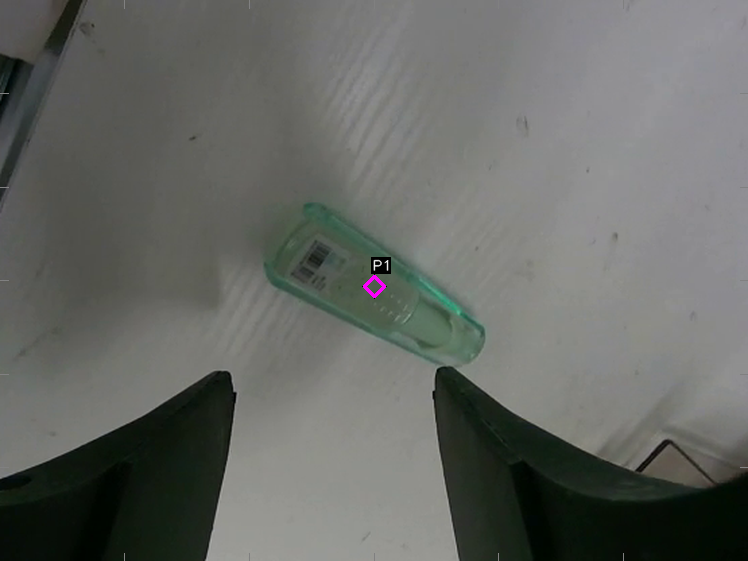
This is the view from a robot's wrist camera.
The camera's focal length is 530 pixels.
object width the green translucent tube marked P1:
3 cm
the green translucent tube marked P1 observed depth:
17 cm
